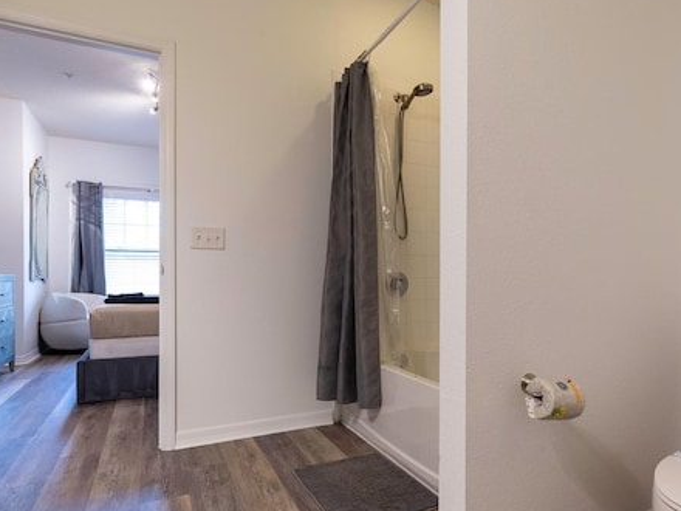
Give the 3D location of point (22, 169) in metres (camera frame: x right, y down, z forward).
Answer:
(-2.94, -0.78, 4.52)

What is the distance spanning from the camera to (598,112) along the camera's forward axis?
1288 mm

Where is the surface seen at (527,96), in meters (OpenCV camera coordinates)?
(0.52, -0.44, 1.19)

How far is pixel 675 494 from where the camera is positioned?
863 mm

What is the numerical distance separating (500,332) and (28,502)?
1840 mm

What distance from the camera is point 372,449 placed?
2087 mm

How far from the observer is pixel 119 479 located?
188cm

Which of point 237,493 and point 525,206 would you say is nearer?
point 525,206

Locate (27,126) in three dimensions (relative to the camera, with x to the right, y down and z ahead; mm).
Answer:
(-2966, -1218, 4653)

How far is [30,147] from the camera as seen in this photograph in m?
4.77

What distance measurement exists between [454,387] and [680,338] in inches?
37.3

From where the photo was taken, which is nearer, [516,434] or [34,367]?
[516,434]

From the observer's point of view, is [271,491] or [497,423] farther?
[271,491]

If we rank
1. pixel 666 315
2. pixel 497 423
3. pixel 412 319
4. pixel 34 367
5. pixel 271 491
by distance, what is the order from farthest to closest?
pixel 34 367
pixel 412 319
pixel 271 491
pixel 666 315
pixel 497 423

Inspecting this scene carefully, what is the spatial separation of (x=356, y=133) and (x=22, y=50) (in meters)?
2.78

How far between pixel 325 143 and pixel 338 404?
1.52 metres

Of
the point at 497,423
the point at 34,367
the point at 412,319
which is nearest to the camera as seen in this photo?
the point at 497,423

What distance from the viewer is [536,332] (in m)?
1.16

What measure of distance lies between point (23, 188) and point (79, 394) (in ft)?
8.27

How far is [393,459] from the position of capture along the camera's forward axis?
76.7 inches

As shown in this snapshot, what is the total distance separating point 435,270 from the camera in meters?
2.37

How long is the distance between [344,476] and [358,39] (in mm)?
2366

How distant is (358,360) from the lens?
212cm
